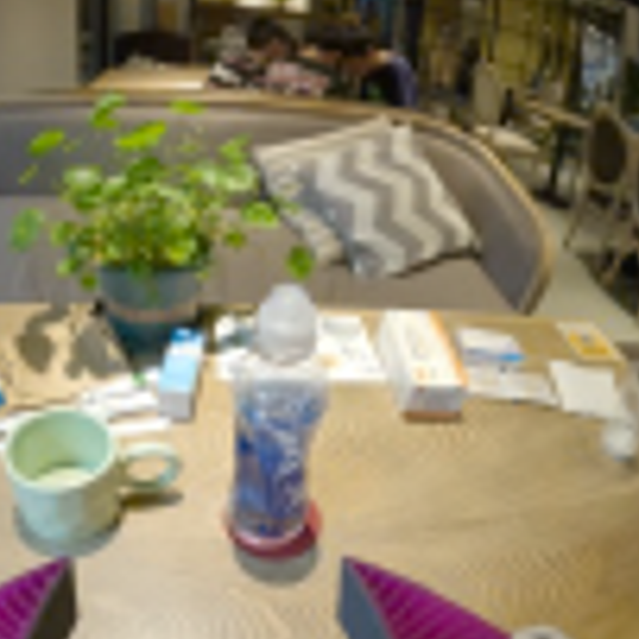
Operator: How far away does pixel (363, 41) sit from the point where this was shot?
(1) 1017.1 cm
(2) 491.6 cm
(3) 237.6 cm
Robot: 3
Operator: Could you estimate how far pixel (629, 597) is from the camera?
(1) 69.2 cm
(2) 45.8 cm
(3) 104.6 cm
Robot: 2
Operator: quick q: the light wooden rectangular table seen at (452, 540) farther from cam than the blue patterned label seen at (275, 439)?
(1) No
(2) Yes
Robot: 2
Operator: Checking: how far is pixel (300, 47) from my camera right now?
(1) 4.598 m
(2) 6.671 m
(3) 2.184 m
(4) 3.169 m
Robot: 3
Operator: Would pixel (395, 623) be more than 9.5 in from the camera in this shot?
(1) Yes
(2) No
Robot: 2
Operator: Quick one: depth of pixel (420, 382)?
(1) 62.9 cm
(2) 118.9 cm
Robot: 1
